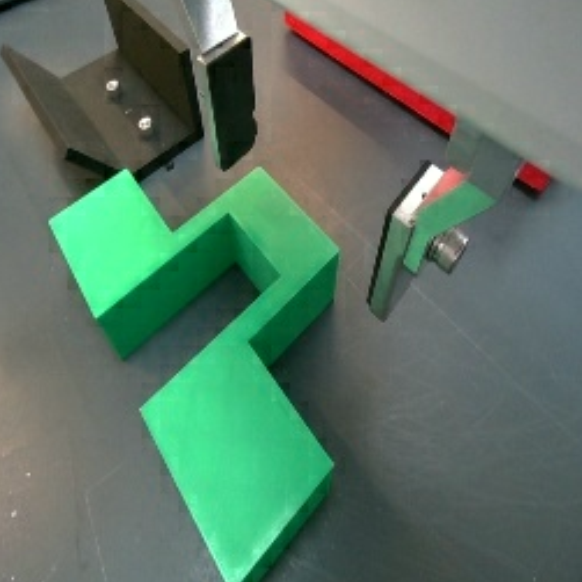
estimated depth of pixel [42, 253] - 8 inches
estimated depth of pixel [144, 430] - 6 inches
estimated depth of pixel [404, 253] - 5 inches
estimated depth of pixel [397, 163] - 9 inches
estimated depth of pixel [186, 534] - 6 inches
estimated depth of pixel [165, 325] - 7 inches
